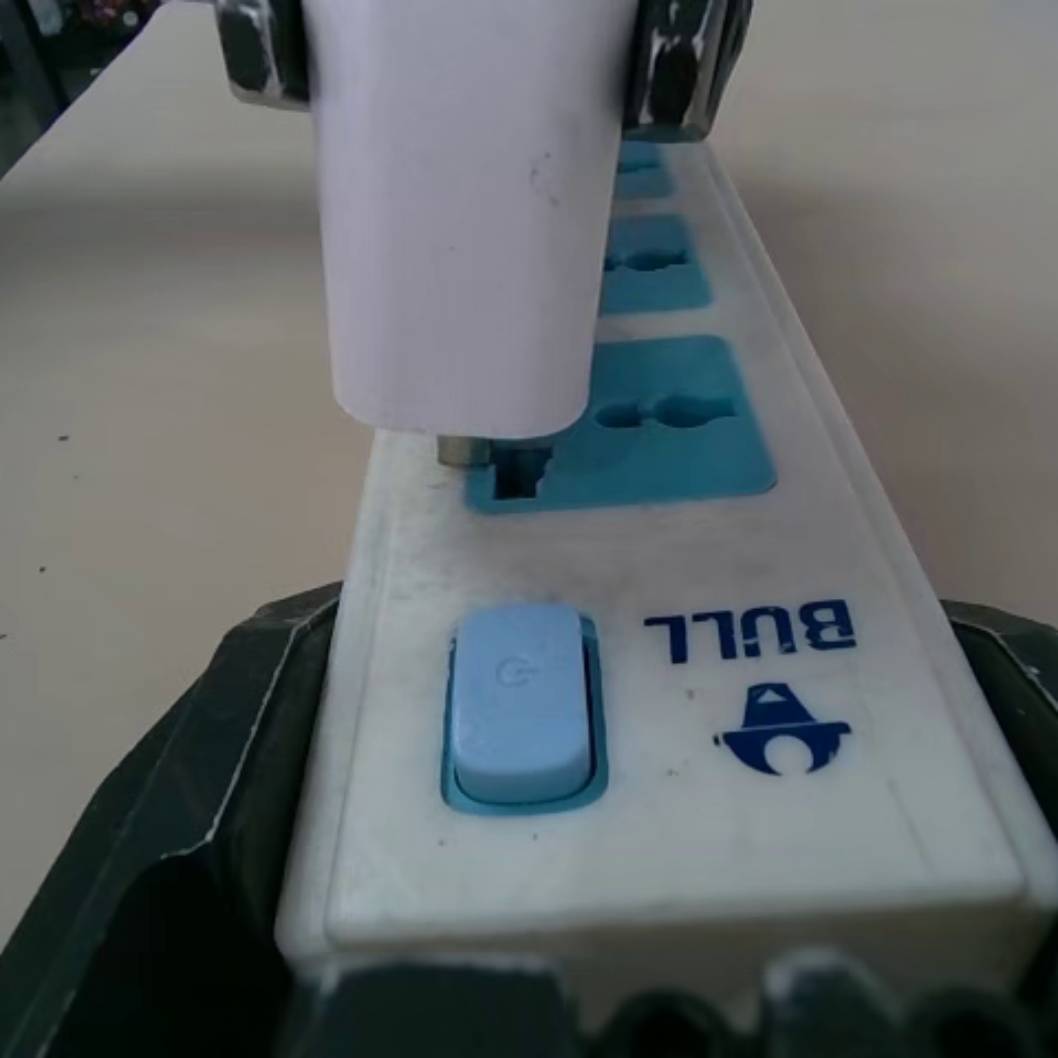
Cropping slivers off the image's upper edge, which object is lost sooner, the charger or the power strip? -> the charger
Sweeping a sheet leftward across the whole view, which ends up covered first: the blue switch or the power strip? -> the power strip
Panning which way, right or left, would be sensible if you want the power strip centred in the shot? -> right
